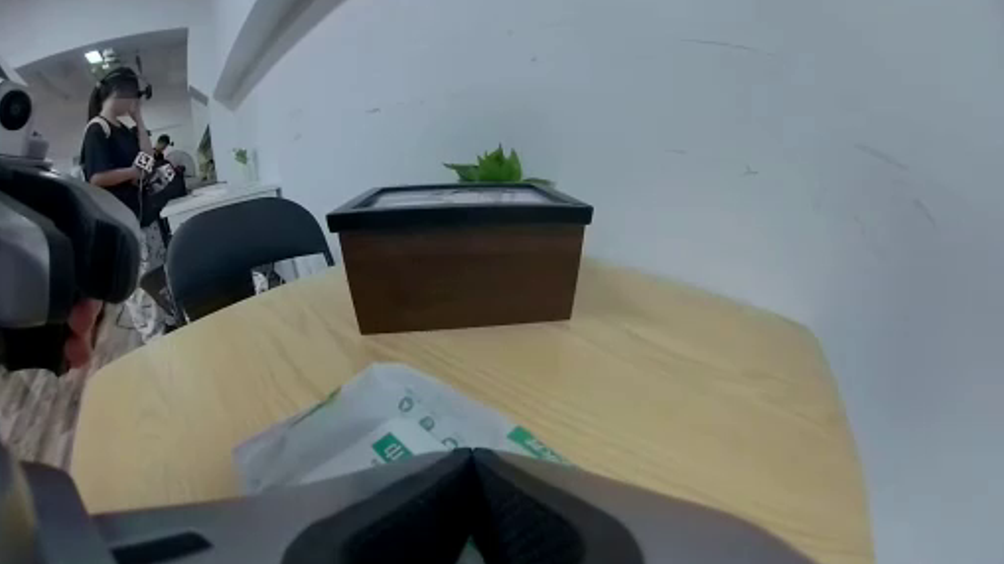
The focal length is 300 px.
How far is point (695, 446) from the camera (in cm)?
15.3
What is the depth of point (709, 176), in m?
0.292
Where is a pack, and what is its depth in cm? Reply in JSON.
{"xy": [371, 423], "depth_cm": 13.6}
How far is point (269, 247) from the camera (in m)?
0.722
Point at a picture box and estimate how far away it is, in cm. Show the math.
Pixel: (462, 261)
Opposite edges: (344, 262), (582, 247)
Size in pixels = sqrt((582 - 344)^2 + (262 - 247)^2) = 238 px
Physical size ≈ 20.0 cm
Depth = focal length * physical size / size in pixels = 300 * 20.0 / 238 = 25.2 cm
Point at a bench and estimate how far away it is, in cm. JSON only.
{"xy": [685, 375], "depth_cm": 20.9}
